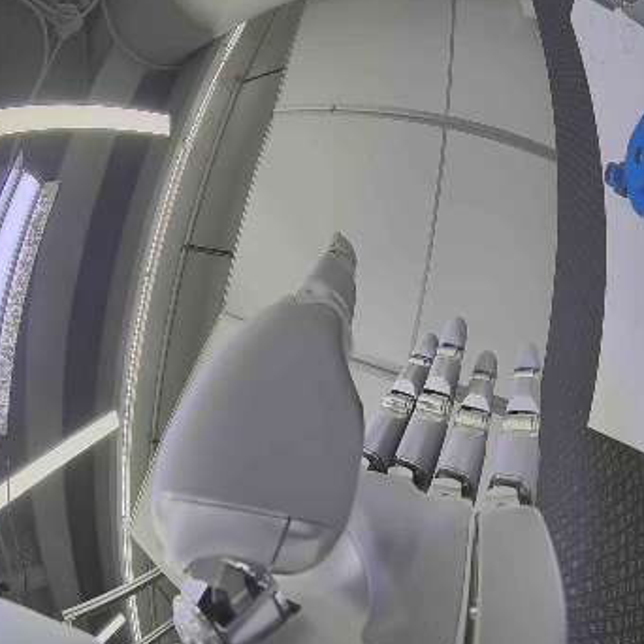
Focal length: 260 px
Looking at this photo, what's the depth of the spot at (172,343)?
Answer:
176.1 cm from the camera.
distance from camera to the spot at (296,161)?
Answer:
The camera is 101.6 cm from the spot at (296,161).
For this image, determine the depth of the spot at (326,98).
Answer:
Estimated at 97.3 cm.
How much larger is the depth of the spot at (266,104) than that of the spot at (238,307)?
Answer:
Close to 53.4 cm.
Say whether the spot at (204,245) sits closer to the lens than the spot at (304,110) does.
Answer:
No.
Distance, the spot at (304,110) to the spot at (172,343)?
Answer:
About 155.8 cm apart.
